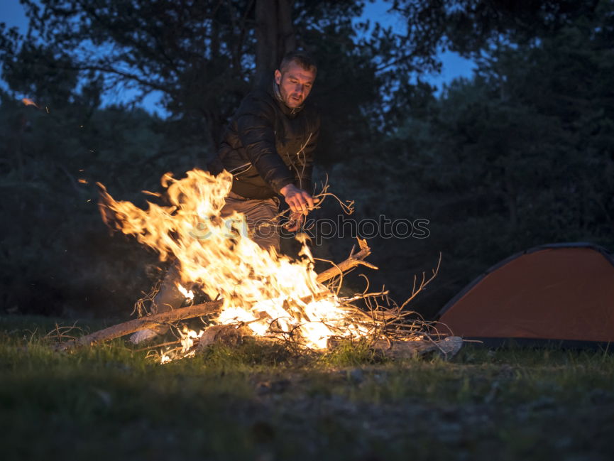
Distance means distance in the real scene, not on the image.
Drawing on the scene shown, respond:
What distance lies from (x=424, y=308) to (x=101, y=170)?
28.9ft

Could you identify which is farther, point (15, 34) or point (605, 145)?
point (605, 145)

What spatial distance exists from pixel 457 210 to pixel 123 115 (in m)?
15.7

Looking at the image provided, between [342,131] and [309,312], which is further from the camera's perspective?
[342,131]

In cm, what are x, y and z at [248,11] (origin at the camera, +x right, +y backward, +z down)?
(-107, -1104, -398)

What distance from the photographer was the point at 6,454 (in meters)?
2.36

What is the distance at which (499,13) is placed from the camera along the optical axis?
11.5m

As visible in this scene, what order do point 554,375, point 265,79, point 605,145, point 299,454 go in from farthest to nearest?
point 605,145 > point 265,79 > point 554,375 > point 299,454

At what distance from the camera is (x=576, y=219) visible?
1668 centimetres

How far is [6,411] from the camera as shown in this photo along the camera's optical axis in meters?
2.87

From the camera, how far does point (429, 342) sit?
16.9ft

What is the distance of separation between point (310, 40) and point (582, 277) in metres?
7.89

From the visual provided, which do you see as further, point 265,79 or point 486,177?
point 486,177

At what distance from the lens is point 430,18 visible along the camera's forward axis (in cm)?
1247

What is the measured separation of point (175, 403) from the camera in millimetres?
3100

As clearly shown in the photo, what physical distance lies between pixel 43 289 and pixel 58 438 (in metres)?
12.5

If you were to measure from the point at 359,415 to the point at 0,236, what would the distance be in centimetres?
1703

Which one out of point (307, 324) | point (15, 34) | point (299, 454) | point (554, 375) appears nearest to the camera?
point (299, 454)

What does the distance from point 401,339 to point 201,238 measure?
195 cm

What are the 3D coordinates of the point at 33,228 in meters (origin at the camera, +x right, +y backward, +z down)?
(-8.13, -18.09, -0.06)

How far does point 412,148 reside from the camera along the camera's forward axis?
16835mm

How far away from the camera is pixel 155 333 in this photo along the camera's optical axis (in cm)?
568

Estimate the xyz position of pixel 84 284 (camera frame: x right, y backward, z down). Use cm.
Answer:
(-512, -1400, 124)
